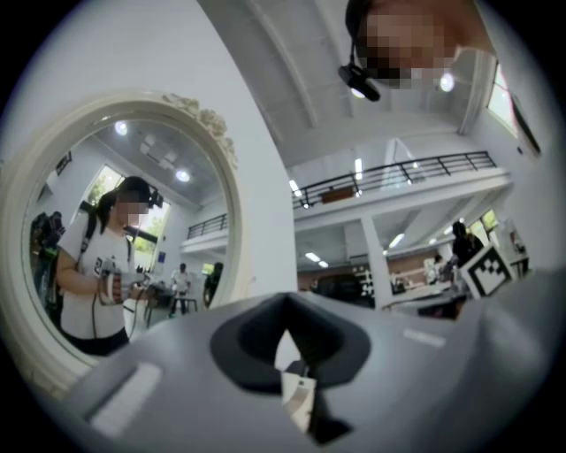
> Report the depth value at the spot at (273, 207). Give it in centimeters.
Approximately 68.5 centimeters.
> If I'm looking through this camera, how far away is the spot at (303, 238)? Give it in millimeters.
Maybe 3630 millimeters.
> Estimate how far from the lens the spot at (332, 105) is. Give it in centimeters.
It's roughly 313.4 centimeters from the lens.
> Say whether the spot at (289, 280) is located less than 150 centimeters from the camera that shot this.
Yes.
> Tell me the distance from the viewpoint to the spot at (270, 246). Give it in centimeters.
Depth: 56.6 centimeters.
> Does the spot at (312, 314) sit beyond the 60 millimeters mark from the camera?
Yes.
